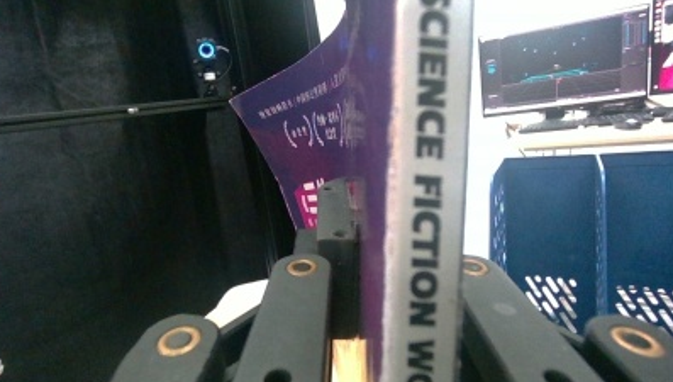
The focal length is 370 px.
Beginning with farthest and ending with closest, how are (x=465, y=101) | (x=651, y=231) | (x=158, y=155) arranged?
(x=158, y=155) → (x=651, y=231) → (x=465, y=101)

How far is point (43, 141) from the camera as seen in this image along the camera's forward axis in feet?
3.456

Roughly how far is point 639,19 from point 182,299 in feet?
6.730

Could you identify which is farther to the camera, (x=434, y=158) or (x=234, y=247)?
(x=234, y=247)

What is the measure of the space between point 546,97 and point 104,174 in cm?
173.7

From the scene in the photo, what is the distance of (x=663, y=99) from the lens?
1426 mm

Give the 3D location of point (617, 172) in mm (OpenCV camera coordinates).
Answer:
(262, -17, 343)

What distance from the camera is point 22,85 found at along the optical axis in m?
1.015

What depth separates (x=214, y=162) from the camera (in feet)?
5.098

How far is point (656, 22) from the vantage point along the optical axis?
137.3cm

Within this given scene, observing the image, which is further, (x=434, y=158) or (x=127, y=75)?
(x=127, y=75)

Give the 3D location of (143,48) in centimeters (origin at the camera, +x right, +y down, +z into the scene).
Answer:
(-68.4, -50.5, 128.4)

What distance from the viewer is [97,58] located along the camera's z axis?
1.166m

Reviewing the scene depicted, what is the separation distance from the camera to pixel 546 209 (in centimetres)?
38.0

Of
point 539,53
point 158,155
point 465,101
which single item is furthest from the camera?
point 539,53

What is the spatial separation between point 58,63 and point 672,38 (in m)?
2.108

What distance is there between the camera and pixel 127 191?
1.246 meters

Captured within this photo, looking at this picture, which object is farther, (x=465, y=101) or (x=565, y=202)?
(x=565, y=202)

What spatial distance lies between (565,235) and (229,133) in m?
1.434

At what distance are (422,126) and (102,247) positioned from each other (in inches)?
54.56

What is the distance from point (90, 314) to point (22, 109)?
64.2cm

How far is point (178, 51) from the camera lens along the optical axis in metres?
1.395

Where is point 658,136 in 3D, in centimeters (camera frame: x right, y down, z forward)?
(100.2, -16.9, 114.5)
